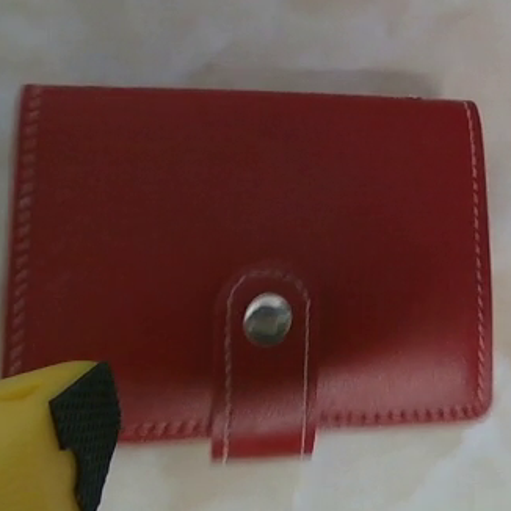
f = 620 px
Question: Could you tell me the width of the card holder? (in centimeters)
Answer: about 10.3 cm

